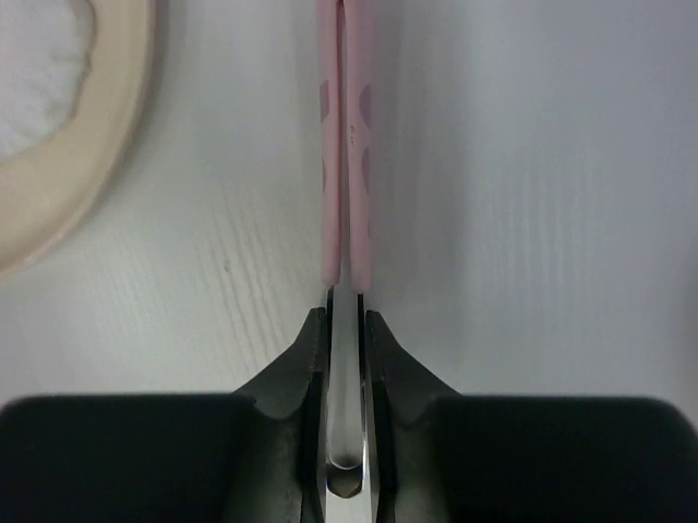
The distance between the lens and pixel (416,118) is 135 mm.
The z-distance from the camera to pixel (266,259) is 150 mm.
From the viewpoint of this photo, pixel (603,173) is 135 mm away.
